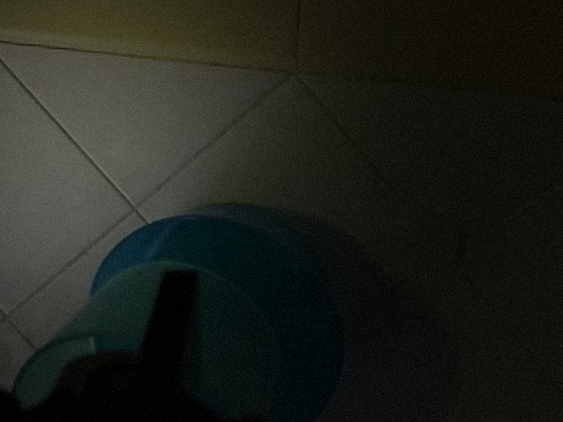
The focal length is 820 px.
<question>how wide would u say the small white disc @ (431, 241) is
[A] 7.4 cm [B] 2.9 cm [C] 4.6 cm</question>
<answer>B</answer>
